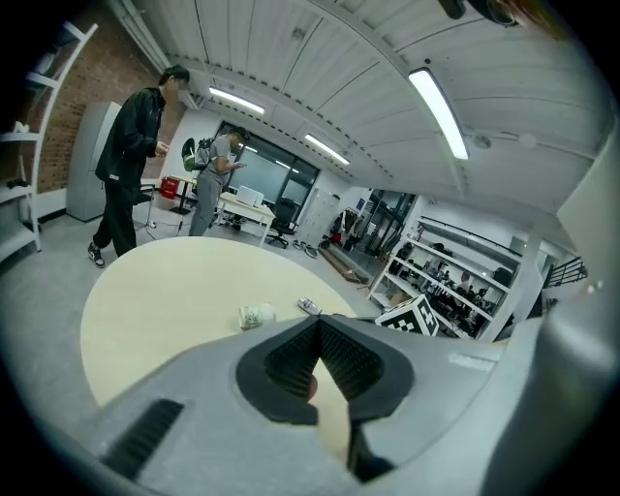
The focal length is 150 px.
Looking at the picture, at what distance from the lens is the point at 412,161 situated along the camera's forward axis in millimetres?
2315

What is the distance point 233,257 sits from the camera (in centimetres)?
66.1

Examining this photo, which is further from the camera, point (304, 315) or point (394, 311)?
point (304, 315)

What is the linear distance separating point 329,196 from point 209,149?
150.00 inches

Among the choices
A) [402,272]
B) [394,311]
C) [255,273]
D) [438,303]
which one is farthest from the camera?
[402,272]

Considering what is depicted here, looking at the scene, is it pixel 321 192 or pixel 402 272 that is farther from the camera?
pixel 321 192

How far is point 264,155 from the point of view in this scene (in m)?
4.101

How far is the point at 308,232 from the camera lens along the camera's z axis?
4.864 m

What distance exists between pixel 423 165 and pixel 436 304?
2478 millimetres

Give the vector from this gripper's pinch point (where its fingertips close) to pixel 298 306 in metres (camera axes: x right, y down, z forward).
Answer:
(-0.075, 0.187, 0.445)

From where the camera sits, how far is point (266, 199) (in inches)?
182.60

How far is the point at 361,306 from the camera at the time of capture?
2.386 meters

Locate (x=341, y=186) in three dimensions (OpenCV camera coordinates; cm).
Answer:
(95.1, -222.5, 519.2)

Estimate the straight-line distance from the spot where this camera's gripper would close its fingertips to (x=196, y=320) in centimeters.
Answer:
38.6

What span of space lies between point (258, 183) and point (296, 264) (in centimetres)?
437.7

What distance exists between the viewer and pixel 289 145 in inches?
156.52

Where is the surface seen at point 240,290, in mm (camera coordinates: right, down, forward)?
(-271, 159, 484)

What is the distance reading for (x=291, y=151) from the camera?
4.191 meters

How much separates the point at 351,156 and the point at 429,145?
2.147 metres

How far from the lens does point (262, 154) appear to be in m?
4.053

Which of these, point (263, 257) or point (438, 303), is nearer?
point (263, 257)

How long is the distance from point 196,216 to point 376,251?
21.538 feet

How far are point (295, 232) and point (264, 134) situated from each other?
10.667 ft

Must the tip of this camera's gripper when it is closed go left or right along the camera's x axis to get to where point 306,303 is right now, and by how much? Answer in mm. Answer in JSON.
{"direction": "left", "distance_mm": 43}

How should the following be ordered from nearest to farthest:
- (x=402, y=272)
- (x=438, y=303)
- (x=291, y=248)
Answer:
(x=438, y=303) < (x=402, y=272) < (x=291, y=248)

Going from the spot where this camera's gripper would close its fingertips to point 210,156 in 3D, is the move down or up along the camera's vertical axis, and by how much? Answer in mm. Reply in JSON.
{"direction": "up", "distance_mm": 1096}

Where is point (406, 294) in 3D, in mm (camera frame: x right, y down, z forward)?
(1629, 882, 2332)
